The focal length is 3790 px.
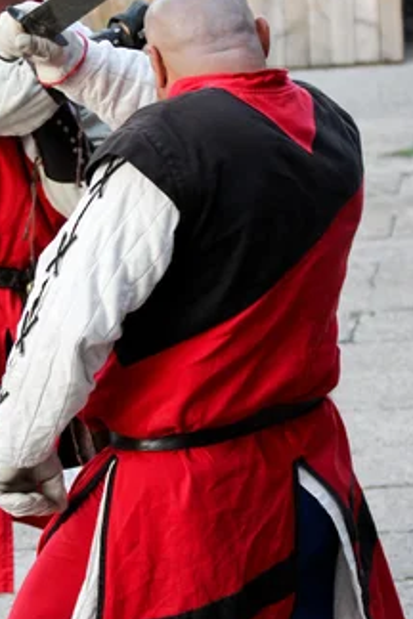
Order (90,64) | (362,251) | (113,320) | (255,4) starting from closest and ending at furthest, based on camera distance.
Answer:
(113,320) < (90,64) < (362,251) < (255,4)

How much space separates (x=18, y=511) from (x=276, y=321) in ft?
1.71

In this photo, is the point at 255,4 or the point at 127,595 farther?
the point at 255,4

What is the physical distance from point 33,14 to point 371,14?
47.0 feet

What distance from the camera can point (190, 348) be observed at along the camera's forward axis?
17.5 feet

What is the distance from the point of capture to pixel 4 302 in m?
7.49

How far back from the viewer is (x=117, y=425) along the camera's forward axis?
18.1 ft

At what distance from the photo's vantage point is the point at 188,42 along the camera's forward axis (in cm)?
550

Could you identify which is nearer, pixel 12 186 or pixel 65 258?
pixel 65 258

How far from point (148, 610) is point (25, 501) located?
0.26 metres

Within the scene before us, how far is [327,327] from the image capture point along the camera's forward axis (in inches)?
224

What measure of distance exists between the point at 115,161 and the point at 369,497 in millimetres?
4731

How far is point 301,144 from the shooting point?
5.49 meters

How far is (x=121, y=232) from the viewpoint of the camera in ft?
16.9

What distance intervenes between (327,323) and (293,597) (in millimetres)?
416

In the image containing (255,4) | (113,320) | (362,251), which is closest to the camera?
(113,320)

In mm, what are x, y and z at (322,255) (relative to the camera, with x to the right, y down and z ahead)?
(168, -79, 5507)

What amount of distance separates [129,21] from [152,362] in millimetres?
1592

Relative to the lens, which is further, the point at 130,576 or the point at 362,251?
the point at 362,251

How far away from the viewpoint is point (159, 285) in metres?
5.32

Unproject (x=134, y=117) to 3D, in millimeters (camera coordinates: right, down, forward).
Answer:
(-101, -270, 5341)

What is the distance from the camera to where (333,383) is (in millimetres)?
5852

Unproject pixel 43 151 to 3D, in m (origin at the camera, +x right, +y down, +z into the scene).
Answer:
(-0.31, -0.30, 7.13)
